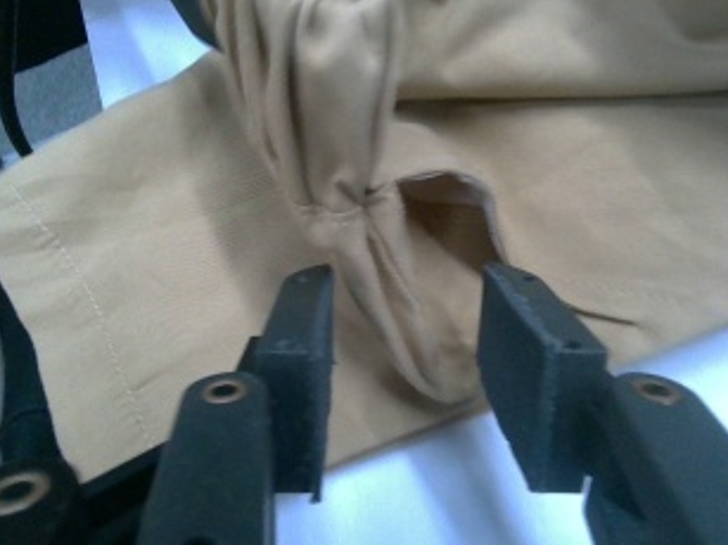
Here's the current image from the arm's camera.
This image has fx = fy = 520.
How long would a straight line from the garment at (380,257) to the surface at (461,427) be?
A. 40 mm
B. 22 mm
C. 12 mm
A. 40 mm
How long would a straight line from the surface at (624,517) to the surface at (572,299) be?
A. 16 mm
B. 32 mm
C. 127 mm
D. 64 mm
D. 64 mm
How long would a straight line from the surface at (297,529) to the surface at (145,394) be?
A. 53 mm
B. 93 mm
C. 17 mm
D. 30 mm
A. 53 mm
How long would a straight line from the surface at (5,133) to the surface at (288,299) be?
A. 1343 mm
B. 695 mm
A. 1343 mm
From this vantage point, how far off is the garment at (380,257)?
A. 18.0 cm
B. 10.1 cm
B. 10.1 cm
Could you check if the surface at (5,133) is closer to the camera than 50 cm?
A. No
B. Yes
A. No
